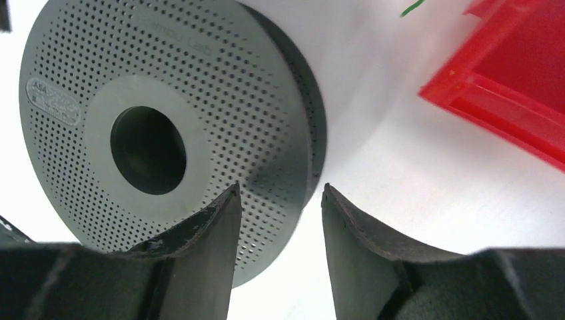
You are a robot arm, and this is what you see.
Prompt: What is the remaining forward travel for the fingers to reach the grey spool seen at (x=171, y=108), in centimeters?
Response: 3.9 cm along the approach axis.

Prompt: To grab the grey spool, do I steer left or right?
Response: Left, that's it.

